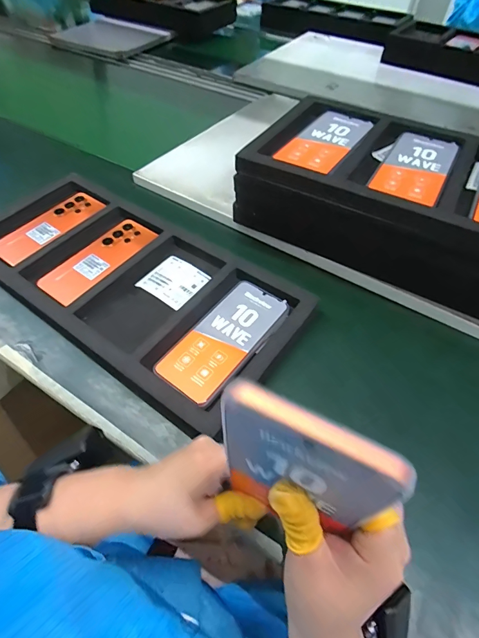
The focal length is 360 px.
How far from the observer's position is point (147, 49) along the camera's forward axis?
112.4cm

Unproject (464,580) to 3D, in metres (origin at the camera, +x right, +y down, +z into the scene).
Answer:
(0.194, 0.226, 0.310)

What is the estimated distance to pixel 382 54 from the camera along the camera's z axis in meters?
1.019

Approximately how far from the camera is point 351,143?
0.474m

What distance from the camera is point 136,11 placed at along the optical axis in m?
1.188

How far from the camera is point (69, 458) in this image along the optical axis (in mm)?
321

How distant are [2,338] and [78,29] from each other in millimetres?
1266

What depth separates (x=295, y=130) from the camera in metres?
0.487

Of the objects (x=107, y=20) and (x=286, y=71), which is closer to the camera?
(x=286, y=71)

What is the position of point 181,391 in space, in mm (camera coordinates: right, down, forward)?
(-63, 79, 393)

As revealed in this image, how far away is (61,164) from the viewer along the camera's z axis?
2.240ft

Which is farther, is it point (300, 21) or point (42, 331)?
point (300, 21)

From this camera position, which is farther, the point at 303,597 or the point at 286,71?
the point at 286,71

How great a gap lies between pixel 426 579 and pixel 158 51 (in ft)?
4.718

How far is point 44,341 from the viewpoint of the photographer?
449mm

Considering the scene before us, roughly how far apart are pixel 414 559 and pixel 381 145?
48.6cm

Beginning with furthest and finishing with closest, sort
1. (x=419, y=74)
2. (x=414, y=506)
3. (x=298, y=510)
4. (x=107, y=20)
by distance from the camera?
(x=107, y=20), (x=419, y=74), (x=414, y=506), (x=298, y=510)

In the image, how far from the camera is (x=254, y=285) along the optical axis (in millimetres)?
474

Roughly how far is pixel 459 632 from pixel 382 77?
1187 millimetres

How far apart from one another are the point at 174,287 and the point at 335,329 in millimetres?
221

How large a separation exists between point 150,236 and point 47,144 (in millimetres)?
379

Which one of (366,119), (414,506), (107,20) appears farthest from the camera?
(107,20)

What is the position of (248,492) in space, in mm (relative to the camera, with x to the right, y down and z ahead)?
(7, 126, 259)
